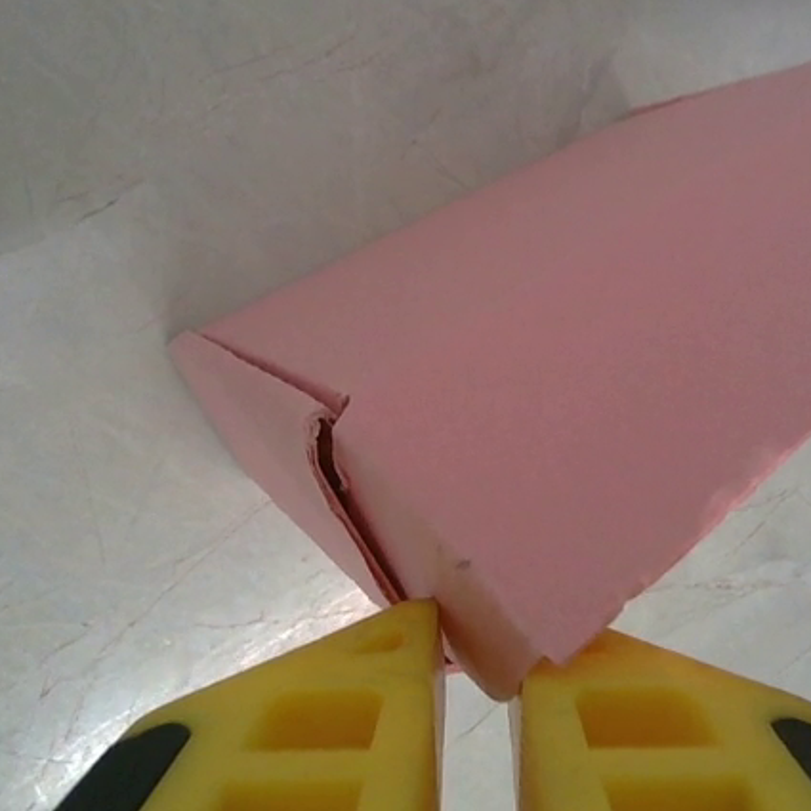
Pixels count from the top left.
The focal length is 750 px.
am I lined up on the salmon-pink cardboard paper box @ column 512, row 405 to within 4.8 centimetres yes
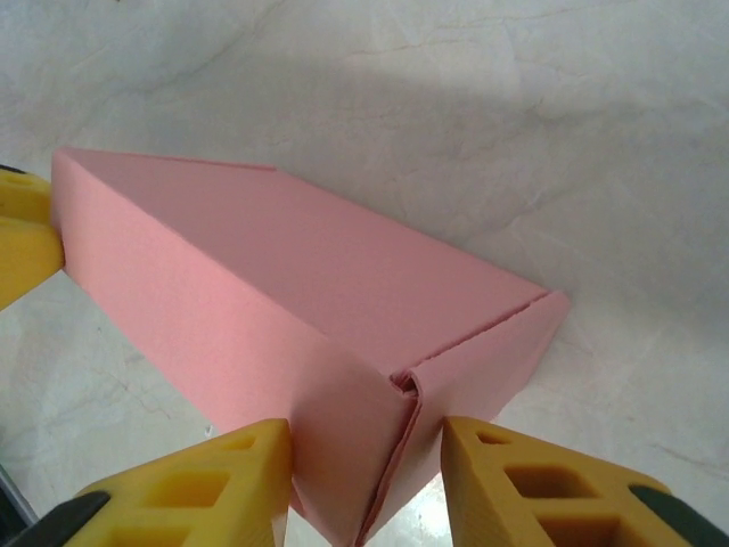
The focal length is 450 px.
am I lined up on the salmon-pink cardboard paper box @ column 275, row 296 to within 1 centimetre no
